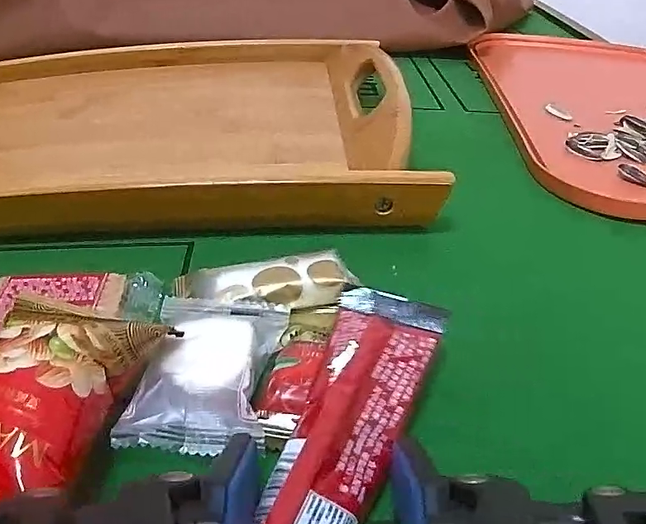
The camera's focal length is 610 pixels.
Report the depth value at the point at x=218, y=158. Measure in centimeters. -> Maybe 33 centimeters.
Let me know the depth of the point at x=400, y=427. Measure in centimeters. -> The camera is 17 centimeters from the point at x=400, y=427.
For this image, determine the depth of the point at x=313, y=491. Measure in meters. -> Roughly 0.15 meters.
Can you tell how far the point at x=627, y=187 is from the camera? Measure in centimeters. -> 33 centimeters or so.
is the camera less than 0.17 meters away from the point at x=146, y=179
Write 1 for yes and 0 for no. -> 0
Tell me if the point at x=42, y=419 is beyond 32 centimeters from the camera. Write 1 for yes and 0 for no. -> 0
